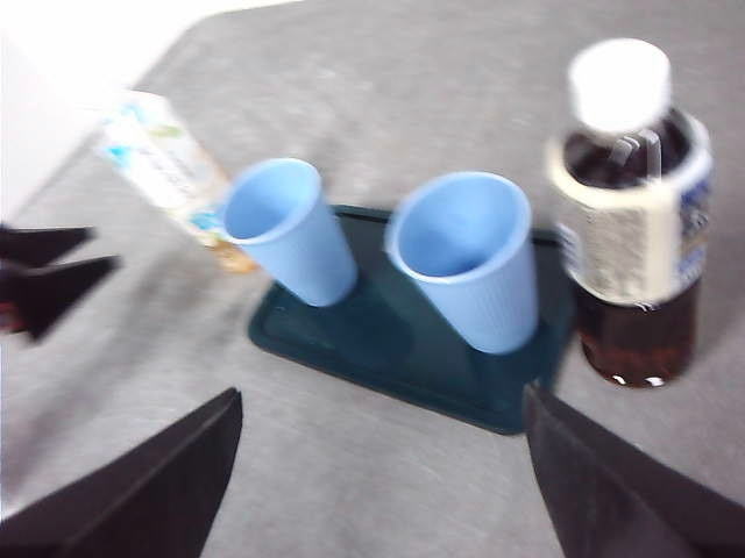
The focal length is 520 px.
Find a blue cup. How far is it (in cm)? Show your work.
Pixel: (459, 235)
Opposite edges: (421, 188), (537, 312)
Apparent span = sqrt((537 - 421)^2 + (312 - 188)^2) = 170 px
Real span: about 11.2 cm
Distance from the camera = focal length * real span / apparent span = 520 * 11.2 / 170 = 34.3 cm
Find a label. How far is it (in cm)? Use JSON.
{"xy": [634, 241], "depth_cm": 21.9}
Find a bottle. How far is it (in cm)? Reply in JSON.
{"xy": [630, 173], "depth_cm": 20.3}
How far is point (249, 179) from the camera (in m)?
0.412
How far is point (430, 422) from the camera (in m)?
0.358
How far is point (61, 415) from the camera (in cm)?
49.3
